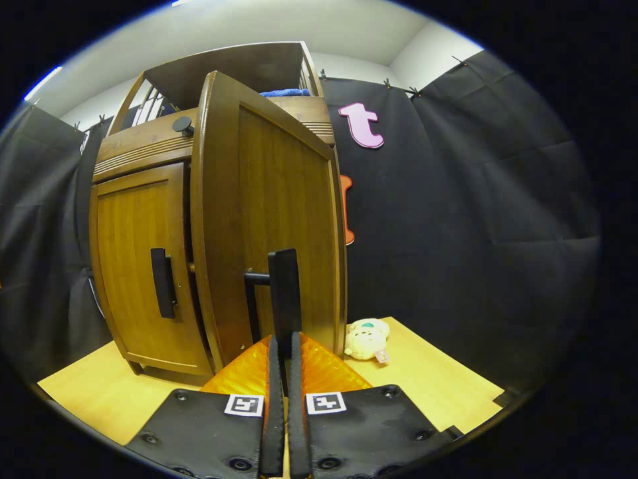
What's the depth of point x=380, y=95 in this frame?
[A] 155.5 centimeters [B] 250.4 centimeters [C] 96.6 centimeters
[C]
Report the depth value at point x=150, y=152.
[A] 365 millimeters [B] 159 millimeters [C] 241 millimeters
[C]
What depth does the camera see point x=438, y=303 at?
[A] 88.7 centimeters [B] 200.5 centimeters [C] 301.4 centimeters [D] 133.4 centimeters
[A]
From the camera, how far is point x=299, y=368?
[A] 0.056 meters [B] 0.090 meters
[B]
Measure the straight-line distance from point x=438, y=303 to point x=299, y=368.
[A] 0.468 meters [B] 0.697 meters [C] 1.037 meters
[C]
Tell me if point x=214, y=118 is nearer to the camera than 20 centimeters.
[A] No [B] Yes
[B]
